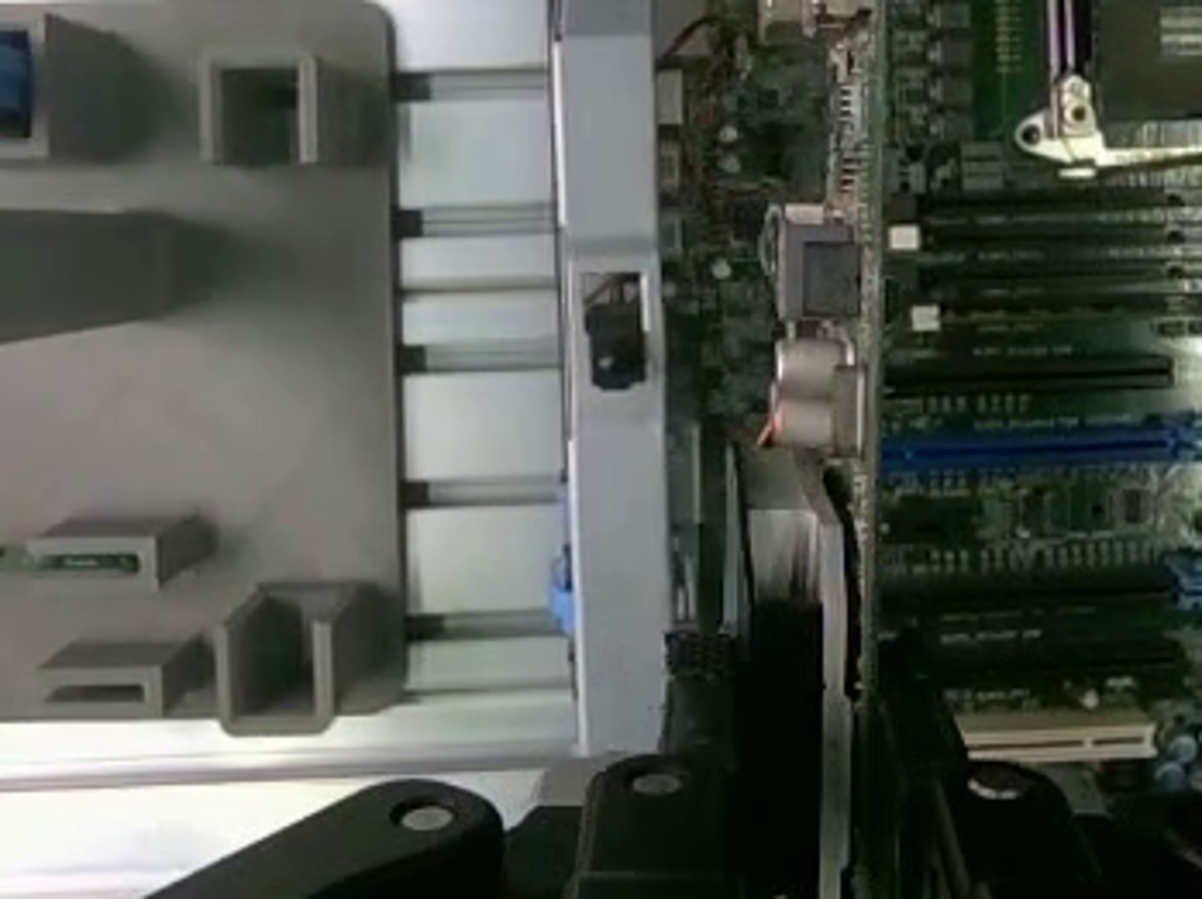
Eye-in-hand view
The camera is 40 cm above the work surface.
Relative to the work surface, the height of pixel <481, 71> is 0 cm.
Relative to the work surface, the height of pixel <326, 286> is 0 cm.
